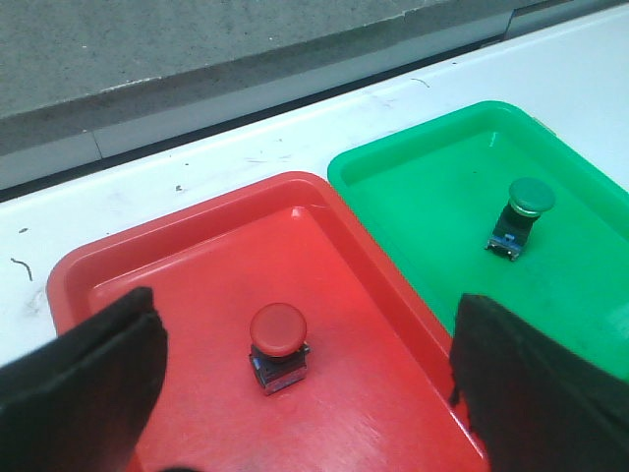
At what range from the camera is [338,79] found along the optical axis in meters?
0.60

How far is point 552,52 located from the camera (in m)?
0.69

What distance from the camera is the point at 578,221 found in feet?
1.61

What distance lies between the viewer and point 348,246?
0.44 meters

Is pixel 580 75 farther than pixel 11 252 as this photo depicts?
Yes

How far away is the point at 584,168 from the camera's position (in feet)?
1.69

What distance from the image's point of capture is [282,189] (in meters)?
0.47

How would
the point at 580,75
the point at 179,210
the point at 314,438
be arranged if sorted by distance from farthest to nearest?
the point at 580,75
the point at 179,210
the point at 314,438

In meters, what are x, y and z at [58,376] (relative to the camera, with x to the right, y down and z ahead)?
(-0.037, 0.023, 0.070)

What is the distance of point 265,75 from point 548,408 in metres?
0.49

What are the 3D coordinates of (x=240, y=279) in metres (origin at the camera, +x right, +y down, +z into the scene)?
(-0.067, 0.059, 0.431)

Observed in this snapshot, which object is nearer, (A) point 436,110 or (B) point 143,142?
(B) point 143,142

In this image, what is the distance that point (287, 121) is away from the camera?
0.57 m

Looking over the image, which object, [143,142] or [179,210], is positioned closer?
[179,210]

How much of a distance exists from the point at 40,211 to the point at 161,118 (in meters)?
0.15

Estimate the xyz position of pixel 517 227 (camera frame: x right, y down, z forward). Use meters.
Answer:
(0.184, 0.012, 0.441)

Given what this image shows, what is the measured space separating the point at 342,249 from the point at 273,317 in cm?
13.9

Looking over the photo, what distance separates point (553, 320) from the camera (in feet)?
1.37

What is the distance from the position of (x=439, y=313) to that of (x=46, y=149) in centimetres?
39.5

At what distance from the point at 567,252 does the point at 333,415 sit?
0.904 feet

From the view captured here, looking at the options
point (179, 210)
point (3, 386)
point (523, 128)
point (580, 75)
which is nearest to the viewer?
point (3, 386)

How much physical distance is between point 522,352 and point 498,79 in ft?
2.07

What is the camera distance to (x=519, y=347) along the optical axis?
84mm
